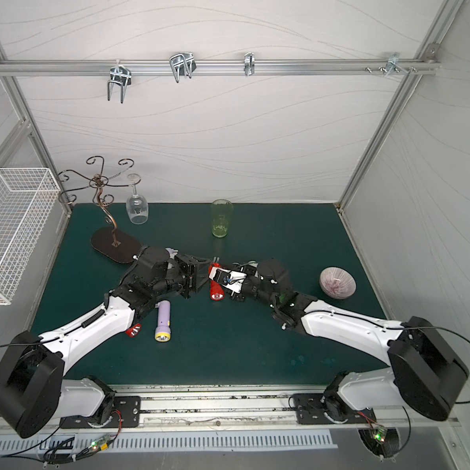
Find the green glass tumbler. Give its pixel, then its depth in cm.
(222, 209), 106.9 cm
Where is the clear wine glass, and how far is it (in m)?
(138, 207), 0.914 m
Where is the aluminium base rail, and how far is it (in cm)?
(169, 409), 76.2 cm
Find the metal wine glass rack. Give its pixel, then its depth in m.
(118, 245), 1.086 m
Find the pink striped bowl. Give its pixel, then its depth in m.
(338, 283), 0.984 m
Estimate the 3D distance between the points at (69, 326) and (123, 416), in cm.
39.8
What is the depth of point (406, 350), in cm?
44.1
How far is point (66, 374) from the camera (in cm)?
46.9
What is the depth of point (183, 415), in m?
0.752
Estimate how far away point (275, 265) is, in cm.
65.5
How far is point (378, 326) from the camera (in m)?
0.498
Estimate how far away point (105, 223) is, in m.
1.000
